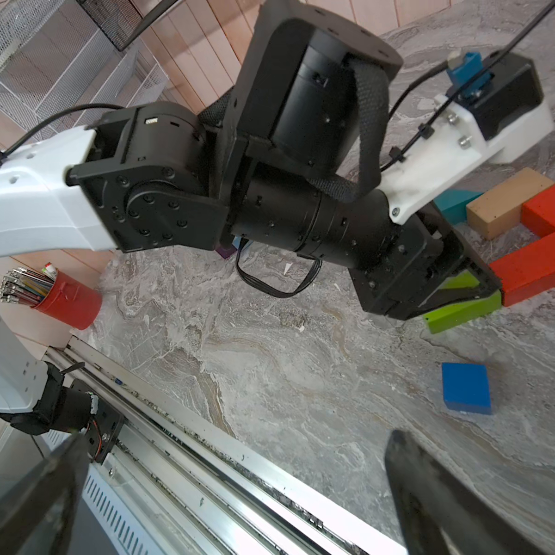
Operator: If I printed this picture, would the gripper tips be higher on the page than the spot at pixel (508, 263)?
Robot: No.
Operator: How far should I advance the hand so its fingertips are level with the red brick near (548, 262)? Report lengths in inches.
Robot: 6.8 in.
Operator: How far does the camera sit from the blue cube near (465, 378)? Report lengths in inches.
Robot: 9.9 in.
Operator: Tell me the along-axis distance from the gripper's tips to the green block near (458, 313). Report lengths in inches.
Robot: 7.0 in.
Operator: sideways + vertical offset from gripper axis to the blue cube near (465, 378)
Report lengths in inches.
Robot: 7.2 in right, 3.7 in down.
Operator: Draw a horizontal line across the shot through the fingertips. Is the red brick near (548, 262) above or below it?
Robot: Above.
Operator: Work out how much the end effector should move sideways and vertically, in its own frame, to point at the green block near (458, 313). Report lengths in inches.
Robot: 7.9 in right, 2.7 in down.
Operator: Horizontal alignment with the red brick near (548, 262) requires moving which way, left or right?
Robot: Right.
